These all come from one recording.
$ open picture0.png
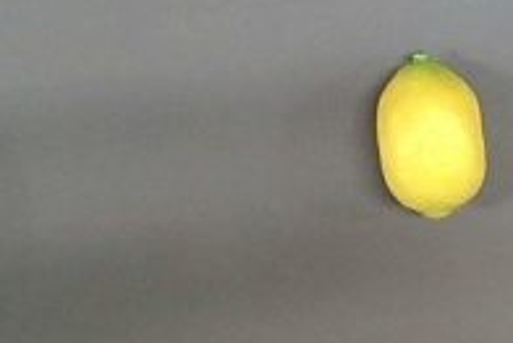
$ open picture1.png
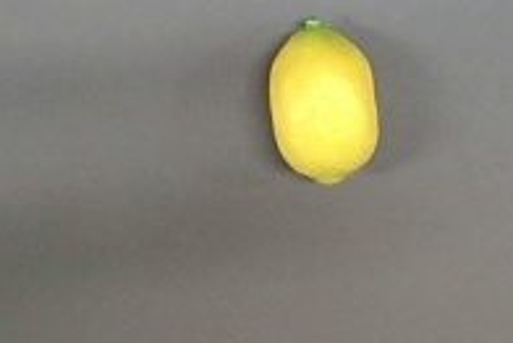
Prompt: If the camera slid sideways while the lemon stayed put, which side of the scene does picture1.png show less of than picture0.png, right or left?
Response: Left

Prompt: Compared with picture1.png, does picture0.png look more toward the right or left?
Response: Left

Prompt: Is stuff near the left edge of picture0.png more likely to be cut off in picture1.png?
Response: Yes

